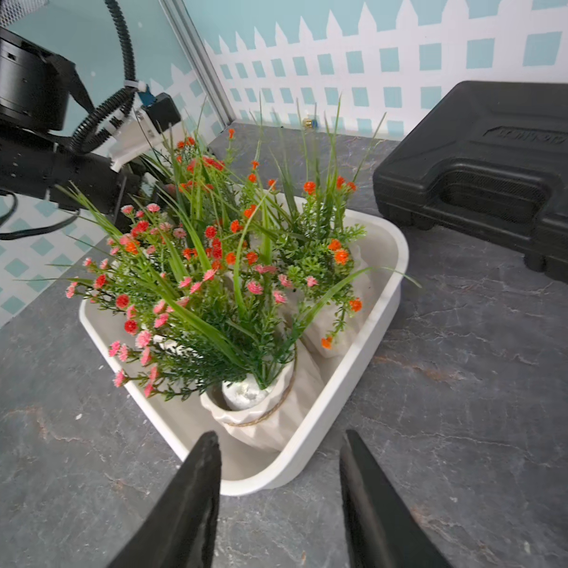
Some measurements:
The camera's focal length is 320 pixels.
(1) How much further along its pointing direction must the tool tip go to reach the level of the potted gypsophila at x=202, y=270 in millimeters? Digits only.
Solution: 132
(2) Determine the axial distance between the fingertips and the white ribbed pot at x=265, y=424. Answer in millimeters. Digits only.
Solution: 99
(3) What's the lateral misalignment of the white ribbed pot at x=265, y=424 relative to the jaws in millimeters? Digits only. Positive means left.
Solution: 13
(4) Is the potted gypsophila at x=202, y=270 left or right of the gripper, and by how much in millimeters? Digits only. Use signs: + is left.
Solution: 56
